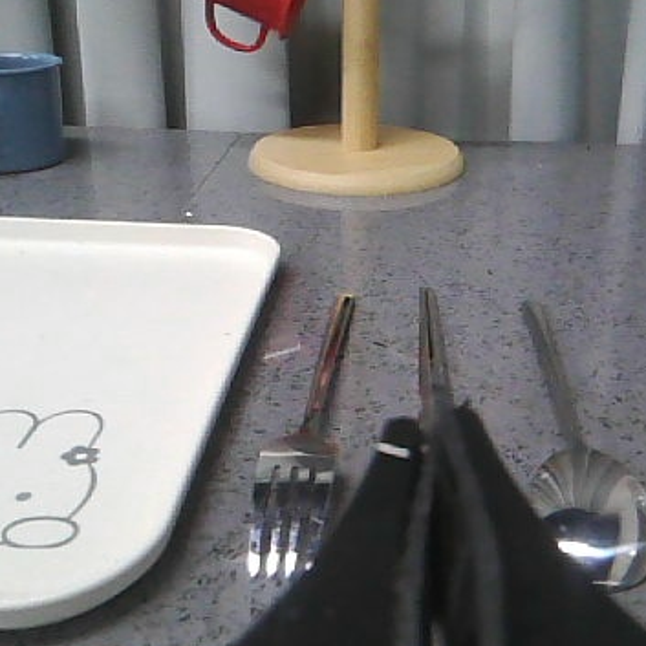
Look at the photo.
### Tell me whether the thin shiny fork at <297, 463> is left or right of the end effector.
I'd say left.

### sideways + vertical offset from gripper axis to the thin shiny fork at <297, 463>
The gripper should go 4.1 cm left and 9.1 cm down.

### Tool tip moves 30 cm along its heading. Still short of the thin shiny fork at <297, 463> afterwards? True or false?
false

